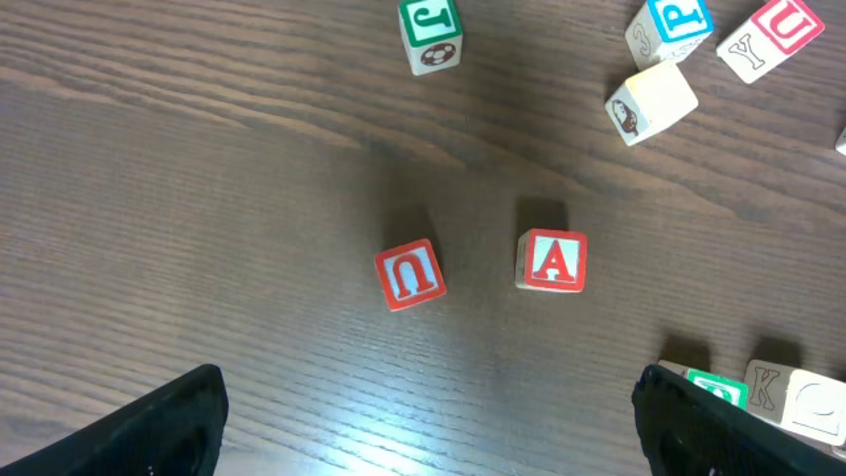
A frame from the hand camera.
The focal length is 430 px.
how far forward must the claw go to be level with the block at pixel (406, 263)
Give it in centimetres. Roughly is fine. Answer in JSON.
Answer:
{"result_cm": 12}
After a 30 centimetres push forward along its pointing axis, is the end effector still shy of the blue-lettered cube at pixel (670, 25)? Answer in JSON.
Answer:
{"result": false}
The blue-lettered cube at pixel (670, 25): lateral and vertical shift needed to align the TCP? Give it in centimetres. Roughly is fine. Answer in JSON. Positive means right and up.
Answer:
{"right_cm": 13, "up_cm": 7}
